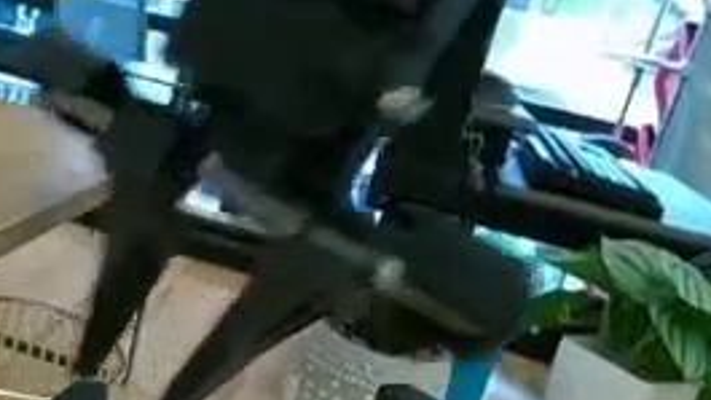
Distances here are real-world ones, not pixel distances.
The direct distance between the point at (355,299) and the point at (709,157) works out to 263.9 cm.
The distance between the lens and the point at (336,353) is 48.4 cm.
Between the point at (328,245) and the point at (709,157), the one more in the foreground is the point at (328,245).
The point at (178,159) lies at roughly 28.2 cm from the camera.
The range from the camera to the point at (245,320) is 27.4 cm.
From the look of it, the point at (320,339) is 48.8 cm from the camera.
